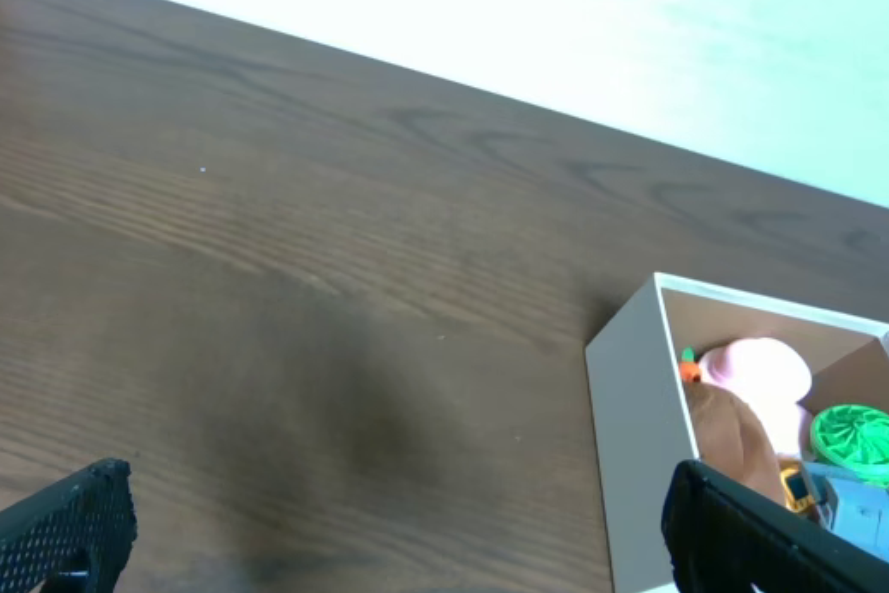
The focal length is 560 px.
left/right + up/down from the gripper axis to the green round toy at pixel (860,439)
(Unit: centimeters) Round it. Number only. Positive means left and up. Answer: (-30, -17)
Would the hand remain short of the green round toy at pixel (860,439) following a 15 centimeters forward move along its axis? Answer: Yes.
